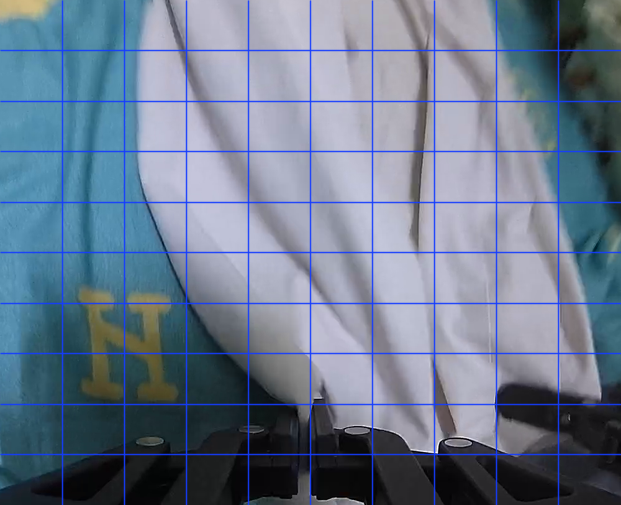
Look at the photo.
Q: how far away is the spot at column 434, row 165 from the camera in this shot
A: 25.0 centimetres from the camera.
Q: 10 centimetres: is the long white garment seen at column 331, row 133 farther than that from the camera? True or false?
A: True.
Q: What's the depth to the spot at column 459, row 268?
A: About 24.1 centimetres from the camera.
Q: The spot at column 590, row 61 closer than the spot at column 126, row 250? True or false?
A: False.
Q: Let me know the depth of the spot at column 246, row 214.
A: The depth is 19.8 centimetres.
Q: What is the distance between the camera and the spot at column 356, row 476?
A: 9.2 centimetres or so.
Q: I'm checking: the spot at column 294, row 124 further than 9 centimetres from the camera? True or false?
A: True.
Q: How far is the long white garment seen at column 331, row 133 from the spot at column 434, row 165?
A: 8.3 centimetres or so.
